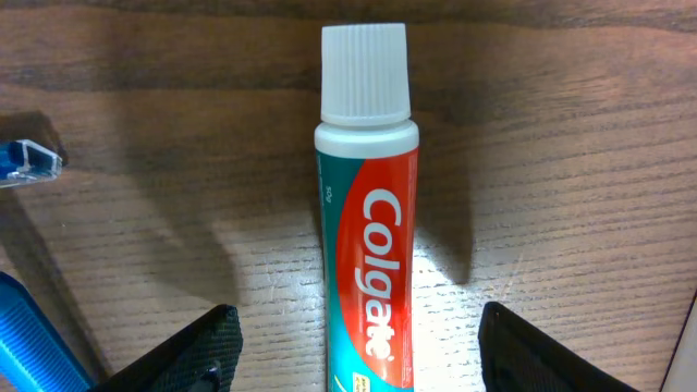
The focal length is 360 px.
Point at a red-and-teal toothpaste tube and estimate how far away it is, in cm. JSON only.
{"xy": [366, 135], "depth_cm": 6.7}
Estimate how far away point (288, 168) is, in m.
0.089
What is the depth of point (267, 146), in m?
0.087
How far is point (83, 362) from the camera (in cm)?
10.8
